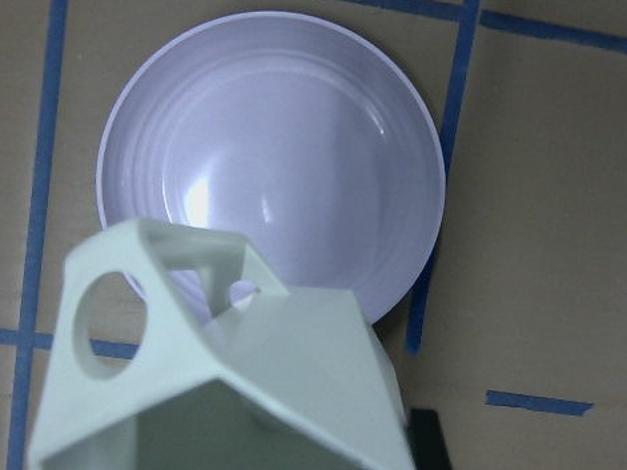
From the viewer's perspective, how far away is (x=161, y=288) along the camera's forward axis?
0.445ft

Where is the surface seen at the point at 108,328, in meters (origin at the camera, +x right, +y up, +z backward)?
(-0.126, -0.057, -0.393)

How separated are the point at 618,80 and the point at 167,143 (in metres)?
0.274

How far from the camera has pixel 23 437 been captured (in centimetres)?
40.6

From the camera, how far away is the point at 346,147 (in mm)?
365

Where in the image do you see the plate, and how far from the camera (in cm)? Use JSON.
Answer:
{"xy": [294, 144], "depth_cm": 36.6}

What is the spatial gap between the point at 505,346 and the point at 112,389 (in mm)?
314

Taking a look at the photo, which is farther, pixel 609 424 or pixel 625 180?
pixel 609 424

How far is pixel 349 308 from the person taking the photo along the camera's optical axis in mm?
205

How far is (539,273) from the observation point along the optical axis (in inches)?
15.11

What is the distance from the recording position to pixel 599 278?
384mm

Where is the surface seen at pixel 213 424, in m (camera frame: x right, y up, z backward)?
(-0.029, -0.055, -0.184)

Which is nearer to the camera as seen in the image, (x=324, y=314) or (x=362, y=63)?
(x=324, y=314)

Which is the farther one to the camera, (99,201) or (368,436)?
(99,201)

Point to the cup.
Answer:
(228, 393)

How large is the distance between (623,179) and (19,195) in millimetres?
369

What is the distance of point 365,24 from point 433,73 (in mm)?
49

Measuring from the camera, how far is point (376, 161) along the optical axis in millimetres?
365

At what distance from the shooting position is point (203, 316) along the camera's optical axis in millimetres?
271
